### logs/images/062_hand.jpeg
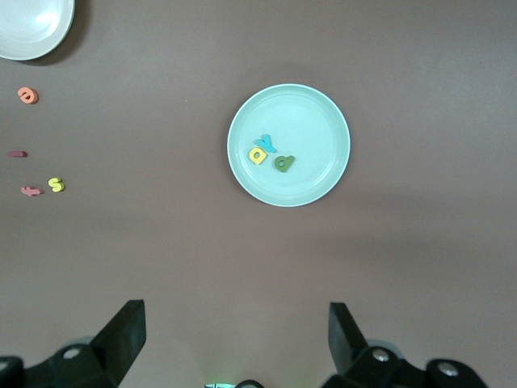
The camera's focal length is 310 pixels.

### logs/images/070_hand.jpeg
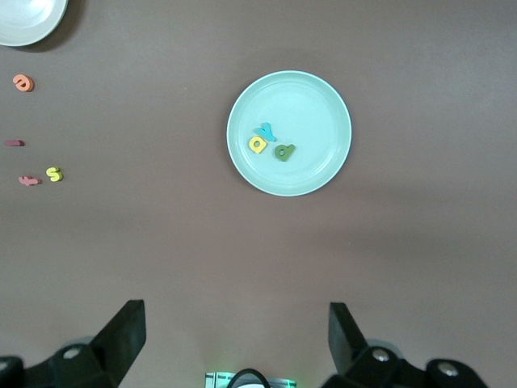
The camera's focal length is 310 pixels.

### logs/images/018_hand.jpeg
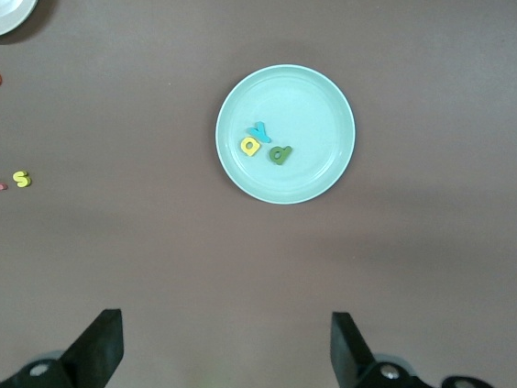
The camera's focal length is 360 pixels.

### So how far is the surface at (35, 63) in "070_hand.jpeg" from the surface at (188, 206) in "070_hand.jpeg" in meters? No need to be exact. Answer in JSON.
{"estimate_m": 0.34}

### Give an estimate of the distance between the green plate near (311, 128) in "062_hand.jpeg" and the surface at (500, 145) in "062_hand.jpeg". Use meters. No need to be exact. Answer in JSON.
{"estimate_m": 0.32}

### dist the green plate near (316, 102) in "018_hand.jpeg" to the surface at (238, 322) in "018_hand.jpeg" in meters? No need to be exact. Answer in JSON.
{"estimate_m": 0.39}

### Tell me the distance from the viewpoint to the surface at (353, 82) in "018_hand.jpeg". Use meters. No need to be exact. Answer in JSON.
{"estimate_m": 0.51}

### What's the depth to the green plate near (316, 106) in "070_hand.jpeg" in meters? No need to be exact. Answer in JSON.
{"estimate_m": 0.50}

